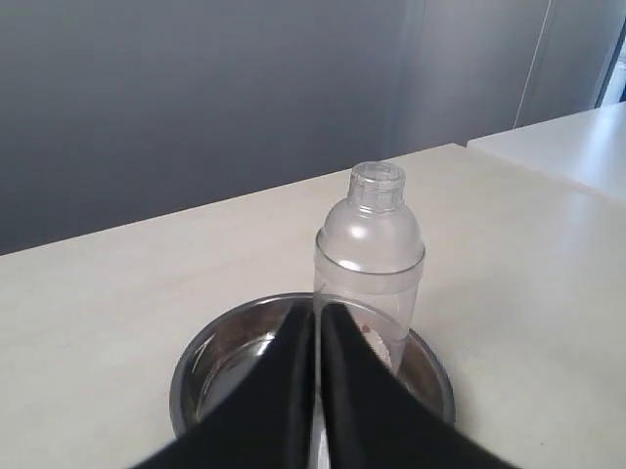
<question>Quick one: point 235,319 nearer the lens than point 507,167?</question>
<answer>Yes.</answer>
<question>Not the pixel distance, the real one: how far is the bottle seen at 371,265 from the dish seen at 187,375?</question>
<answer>18.9 centimeters.</answer>
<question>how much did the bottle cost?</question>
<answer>can't tell from the photo</answer>
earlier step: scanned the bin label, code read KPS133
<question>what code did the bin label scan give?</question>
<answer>KPS133</answer>
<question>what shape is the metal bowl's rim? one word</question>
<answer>round</answer>
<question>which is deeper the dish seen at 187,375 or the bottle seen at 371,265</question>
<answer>The dish.</answer>
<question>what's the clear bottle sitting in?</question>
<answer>the metal bowl</answer>
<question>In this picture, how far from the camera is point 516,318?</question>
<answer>55.0 centimeters.</answer>
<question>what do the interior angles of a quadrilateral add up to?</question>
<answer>They add up to 360 degrees.</answer>
